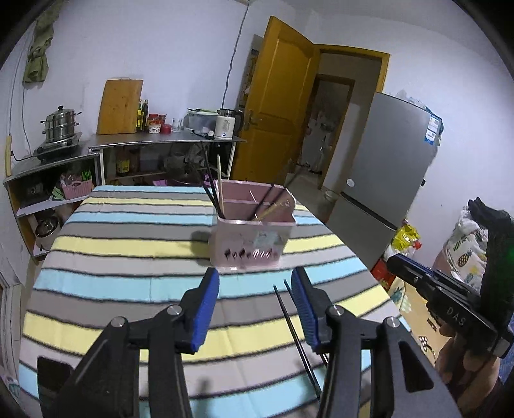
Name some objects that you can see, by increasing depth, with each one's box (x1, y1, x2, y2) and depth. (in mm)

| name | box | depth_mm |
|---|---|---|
| black chopstick | [273, 285, 322, 401] | 223 |
| pink plastic basket | [209, 180, 296, 271] | 347 |
| gray refrigerator | [327, 93, 440, 269] | 928 |
| wooden cutting board | [97, 79, 143, 134] | 1051 |
| yellow plastic bag | [392, 222, 420, 252] | 1134 |
| white electric kettle | [214, 108, 244, 140] | 1324 |
| yellow wooden door | [231, 16, 320, 183] | 1487 |

